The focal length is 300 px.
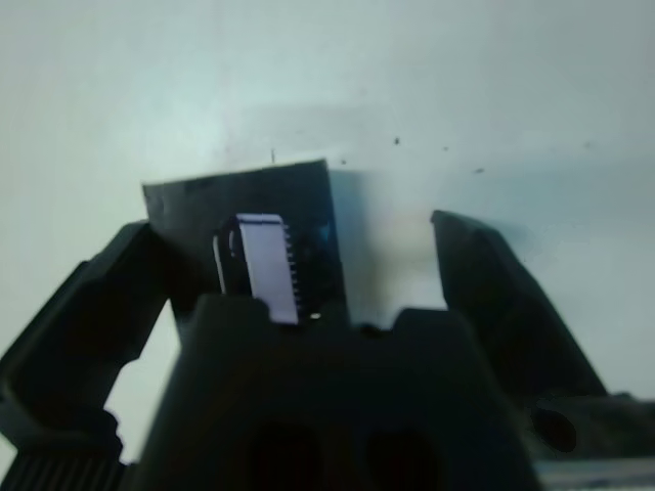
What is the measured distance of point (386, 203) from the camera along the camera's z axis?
13.6 cm

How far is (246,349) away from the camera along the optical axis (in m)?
0.051

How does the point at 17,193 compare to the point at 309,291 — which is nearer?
the point at 309,291

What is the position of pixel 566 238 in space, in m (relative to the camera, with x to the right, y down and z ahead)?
(0.111, -0.004, 0.130)

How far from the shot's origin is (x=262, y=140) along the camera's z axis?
0.136 metres

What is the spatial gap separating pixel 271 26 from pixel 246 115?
0.037 metres

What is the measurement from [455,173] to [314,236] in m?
0.071

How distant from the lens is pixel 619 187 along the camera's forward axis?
123 millimetres

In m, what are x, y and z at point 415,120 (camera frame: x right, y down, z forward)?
(0.043, -0.054, 0.127)

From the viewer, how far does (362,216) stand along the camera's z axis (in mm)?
138

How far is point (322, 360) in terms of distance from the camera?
50mm

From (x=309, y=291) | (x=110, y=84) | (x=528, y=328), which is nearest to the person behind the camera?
(x=528, y=328)

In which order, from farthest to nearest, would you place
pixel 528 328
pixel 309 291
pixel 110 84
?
pixel 110 84 → pixel 309 291 → pixel 528 328

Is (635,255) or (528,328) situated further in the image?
(635,255)

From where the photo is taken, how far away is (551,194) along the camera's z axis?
12.7 cm

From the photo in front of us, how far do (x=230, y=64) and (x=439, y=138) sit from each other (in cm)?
9.5

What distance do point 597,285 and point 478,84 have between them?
0.103m

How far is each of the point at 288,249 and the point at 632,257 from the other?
15.1 cm

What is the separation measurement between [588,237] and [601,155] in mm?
34

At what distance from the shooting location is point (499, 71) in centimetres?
12.0

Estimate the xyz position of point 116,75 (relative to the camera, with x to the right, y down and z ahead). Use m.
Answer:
(-0.089, -0.078, 0.135)

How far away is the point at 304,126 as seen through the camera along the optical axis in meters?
0.133
